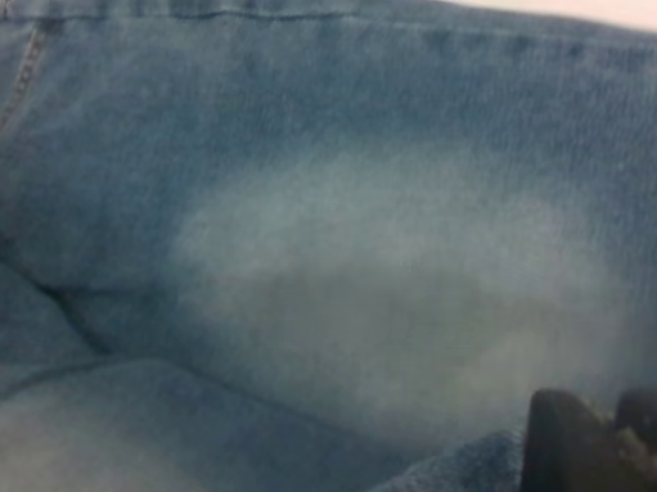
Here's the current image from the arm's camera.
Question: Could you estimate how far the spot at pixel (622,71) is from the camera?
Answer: 30 cm, roughly.

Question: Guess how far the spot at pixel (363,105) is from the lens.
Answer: Approximately 33 cm.

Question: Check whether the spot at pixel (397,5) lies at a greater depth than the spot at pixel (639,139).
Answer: Yes.

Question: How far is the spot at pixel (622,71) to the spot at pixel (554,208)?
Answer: It's about 6 cm.

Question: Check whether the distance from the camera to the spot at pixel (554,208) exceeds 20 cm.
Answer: Yes.

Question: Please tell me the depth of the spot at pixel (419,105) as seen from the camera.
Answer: 32 cm from the camera.

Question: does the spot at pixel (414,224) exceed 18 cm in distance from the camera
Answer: Yes.

